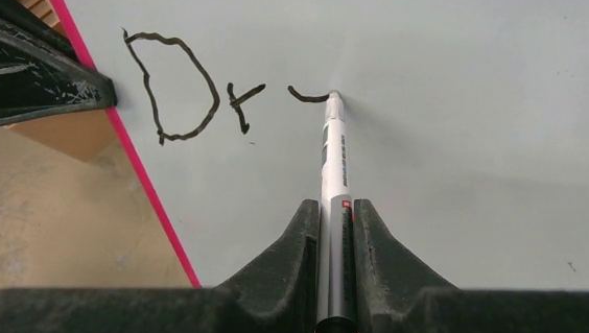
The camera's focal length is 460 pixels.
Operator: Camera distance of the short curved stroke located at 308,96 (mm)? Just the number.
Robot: 217
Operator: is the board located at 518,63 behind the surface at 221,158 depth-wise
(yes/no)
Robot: no
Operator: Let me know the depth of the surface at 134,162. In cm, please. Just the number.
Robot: 25.6
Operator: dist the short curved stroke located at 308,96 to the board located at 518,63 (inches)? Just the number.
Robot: 3.8
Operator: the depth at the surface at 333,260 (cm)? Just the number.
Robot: 11.2
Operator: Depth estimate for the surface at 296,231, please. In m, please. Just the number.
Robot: 0.112
